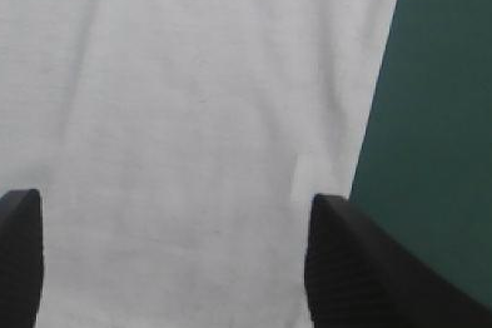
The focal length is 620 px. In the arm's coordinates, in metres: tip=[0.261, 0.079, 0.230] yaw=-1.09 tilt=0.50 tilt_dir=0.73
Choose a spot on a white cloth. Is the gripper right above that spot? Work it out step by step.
White cloth: pixel (114, 8)
Where the gripper would land: (214, 189)
Gap right in the image ~ -0.047 m
Gap up in the image ~ 0.081 m
Image right, in the arm's axes = (cos(yaw), sin(yaw)) = (cos(-1.09), sin(-1.09)) = (0.462, -0.887)
Image up, in the arm's axes = (-sin(yaw), cos(yaw)) = (0.887, 0.462)
Move = gap right * image right + gap up * image up = -0.047 * (0.462, -0.887) + 0.081 * (0.887, 0.462) = (0.050, 0.079) m
Goal = tip + move = (0.261, 0.079) + (0.050, 0.079) = (0.311, 0.158) m
Distance to move = sqrt(0.050**2 + 0.079**2) = 0.093 m
Lined up (within 0.02 m)? 0.093 >= 0.02, so no
